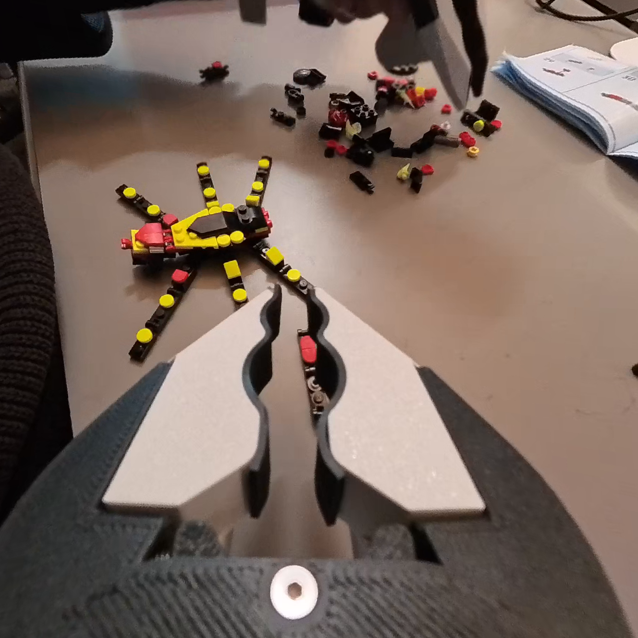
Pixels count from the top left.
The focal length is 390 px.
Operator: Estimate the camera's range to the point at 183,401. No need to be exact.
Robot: 0.08 metres.
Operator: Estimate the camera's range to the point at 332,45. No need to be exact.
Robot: 0.38 metres.
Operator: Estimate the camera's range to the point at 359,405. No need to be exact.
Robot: 0.08 metres.
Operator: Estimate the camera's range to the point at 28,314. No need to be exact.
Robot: 0.18 metres.
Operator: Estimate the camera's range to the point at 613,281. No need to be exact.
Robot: 0.25 metres.
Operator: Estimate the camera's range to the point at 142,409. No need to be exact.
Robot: 0.08 metres.
